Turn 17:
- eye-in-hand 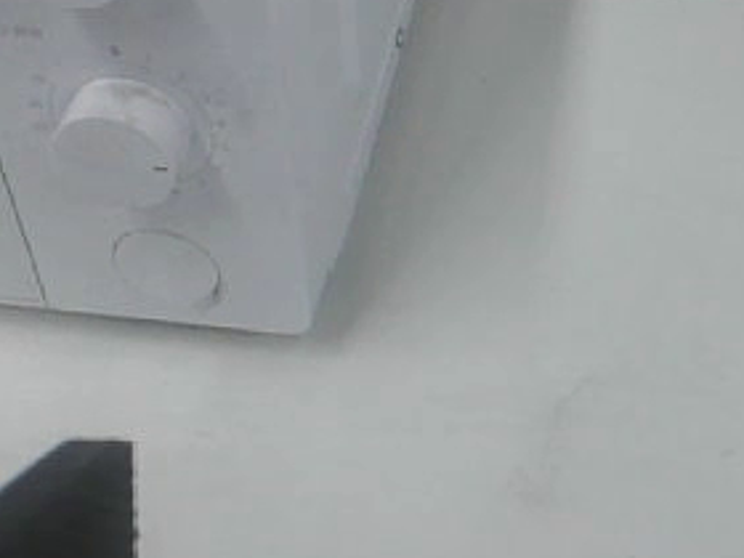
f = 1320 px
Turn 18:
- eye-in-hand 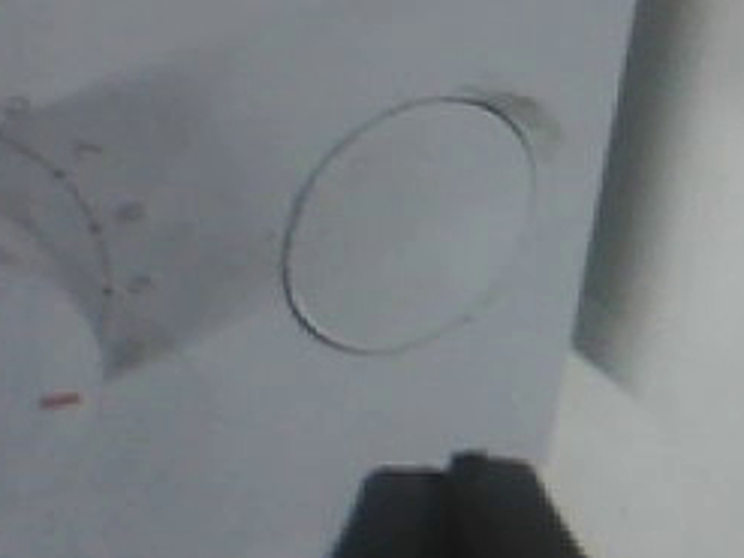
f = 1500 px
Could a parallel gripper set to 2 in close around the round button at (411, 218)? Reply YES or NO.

YES

